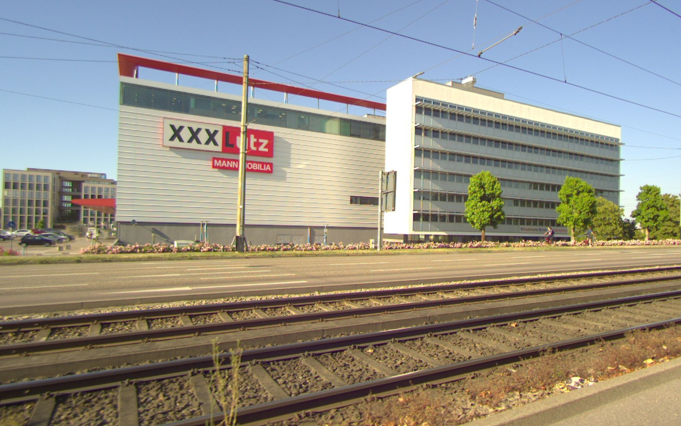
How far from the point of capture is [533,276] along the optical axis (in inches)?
474

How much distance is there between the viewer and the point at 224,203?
69679mm

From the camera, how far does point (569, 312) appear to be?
7.54 m

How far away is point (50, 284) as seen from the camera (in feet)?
33.3

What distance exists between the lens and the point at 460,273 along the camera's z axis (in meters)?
12.4

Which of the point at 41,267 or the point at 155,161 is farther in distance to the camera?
the point at 155,161

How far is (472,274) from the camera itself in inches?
495

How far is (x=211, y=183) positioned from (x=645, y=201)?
61360 mm

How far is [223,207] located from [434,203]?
3571 centimetres

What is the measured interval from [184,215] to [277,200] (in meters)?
16.0

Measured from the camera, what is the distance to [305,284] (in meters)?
9.95

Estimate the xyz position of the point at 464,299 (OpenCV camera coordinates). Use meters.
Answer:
(2.58, 1.74, 8.45)

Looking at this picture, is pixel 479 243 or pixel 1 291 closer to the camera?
pixel 1 291

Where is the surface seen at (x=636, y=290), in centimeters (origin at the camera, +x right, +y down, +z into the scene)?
(736, 185, 1000)

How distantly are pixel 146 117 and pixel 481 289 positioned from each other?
217ft

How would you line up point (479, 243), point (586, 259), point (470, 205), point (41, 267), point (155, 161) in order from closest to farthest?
1. point (41, 267)
2. point (586, 259)
3. point (479, 243)
4. point (470, 205)
5. point (155, 161)

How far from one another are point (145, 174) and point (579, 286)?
65.5 m

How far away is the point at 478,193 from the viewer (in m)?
39.0

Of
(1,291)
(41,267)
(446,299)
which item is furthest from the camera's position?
(41,267)

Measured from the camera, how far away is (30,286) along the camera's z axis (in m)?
9.98

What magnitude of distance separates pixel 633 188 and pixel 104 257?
55224 millimetres

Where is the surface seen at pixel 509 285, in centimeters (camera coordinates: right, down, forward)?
(455, 187, 1086)
